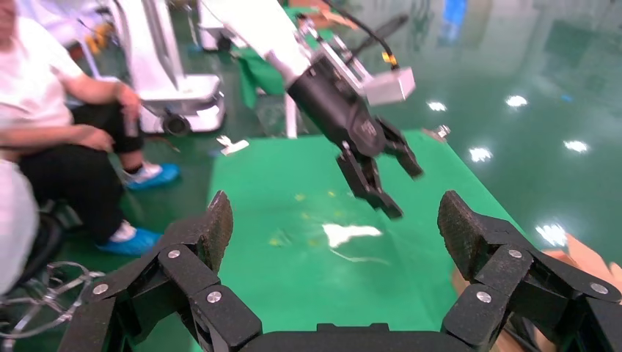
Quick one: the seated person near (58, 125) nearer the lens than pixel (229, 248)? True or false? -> false
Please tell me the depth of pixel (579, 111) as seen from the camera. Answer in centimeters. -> Pixel (579, 111) lies at roughly 236.1cm from the camera.
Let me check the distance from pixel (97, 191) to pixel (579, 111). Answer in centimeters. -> The estimated distance from pixel (579, 111) to pixel (97, 191) is 308.2cm.
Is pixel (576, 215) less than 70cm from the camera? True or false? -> false
